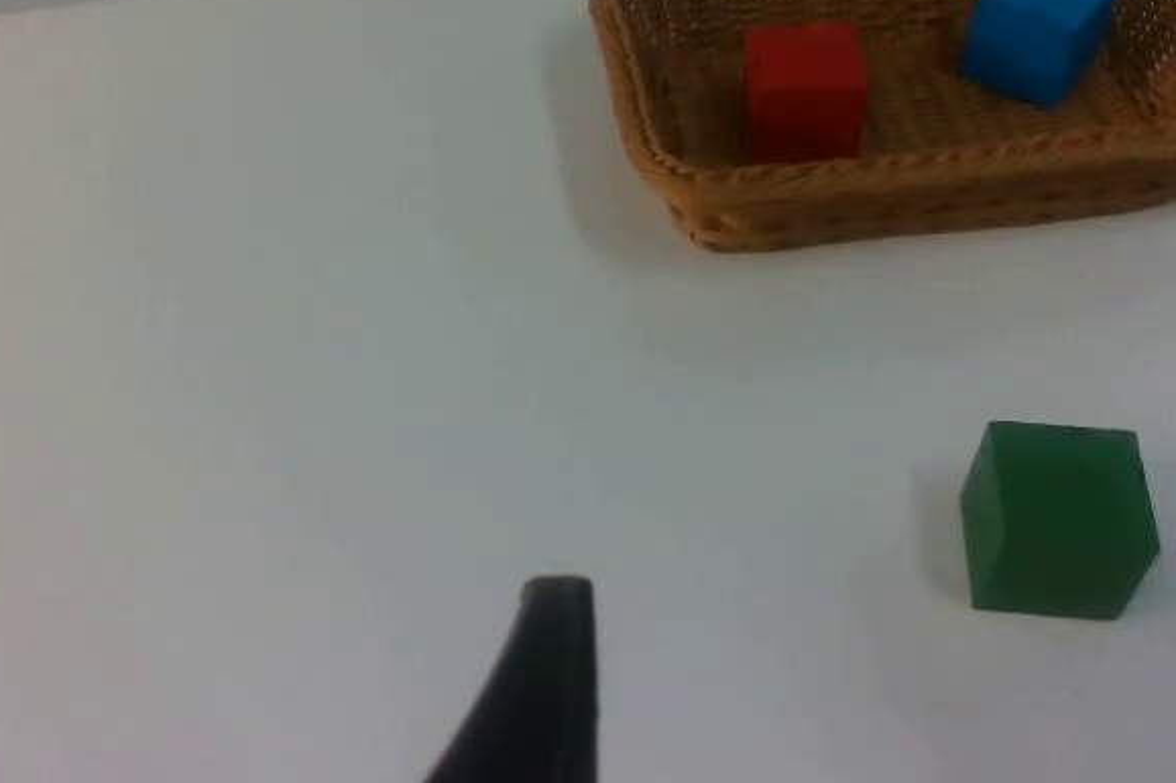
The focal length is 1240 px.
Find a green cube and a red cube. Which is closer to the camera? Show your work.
Green cube: at (1061, 529), depth ≈ 41.2 cm
Red cube: at (806, 72), depth ≈ 56.0 cm
Comparison: 41.2 < 56.0
Closer: green cube
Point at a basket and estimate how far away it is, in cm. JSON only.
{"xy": [961, 157], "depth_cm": 51.5}
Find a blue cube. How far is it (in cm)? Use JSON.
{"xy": [1042, 15], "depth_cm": 58.0}
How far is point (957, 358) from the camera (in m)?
0.524
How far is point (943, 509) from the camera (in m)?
0.475
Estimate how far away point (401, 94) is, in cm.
66.1
